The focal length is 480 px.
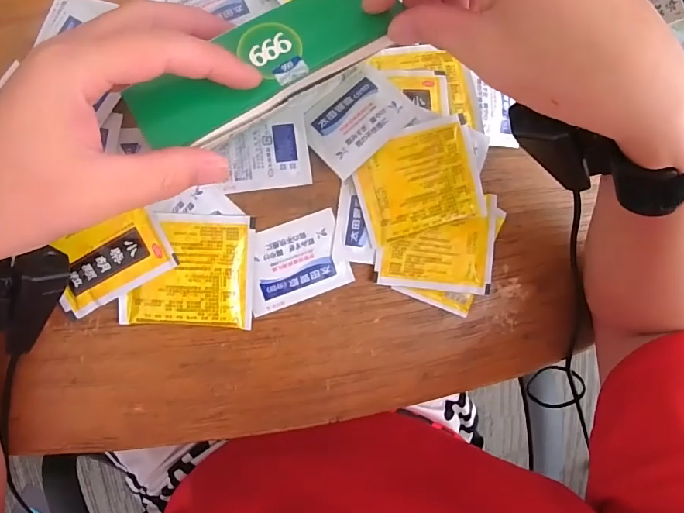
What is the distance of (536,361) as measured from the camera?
358 mm

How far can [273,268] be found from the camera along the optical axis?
0.29 metres

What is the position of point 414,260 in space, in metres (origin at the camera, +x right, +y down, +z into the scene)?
(0.047, 0.003, 0.308)

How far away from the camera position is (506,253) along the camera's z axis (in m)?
0.34

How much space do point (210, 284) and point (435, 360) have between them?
0.539 feet

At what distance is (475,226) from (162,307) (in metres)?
0.21

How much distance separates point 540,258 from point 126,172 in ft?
0.98

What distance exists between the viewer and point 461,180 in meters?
0.30

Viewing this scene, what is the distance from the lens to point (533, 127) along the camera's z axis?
0.20 meters

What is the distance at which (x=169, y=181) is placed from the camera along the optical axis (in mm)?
184

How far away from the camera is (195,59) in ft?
0.56

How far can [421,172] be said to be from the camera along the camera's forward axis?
29.4cm

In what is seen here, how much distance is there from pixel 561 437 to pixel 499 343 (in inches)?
11.16

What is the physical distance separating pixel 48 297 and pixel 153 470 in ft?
1.10

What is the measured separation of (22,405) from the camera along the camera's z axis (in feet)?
0.84

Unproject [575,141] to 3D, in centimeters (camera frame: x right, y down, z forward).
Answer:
(11.1, -5.1, 20.1)

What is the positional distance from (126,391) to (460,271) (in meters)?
0.23

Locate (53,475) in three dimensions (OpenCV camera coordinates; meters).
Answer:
(-0.295, 0.244, 0.397)
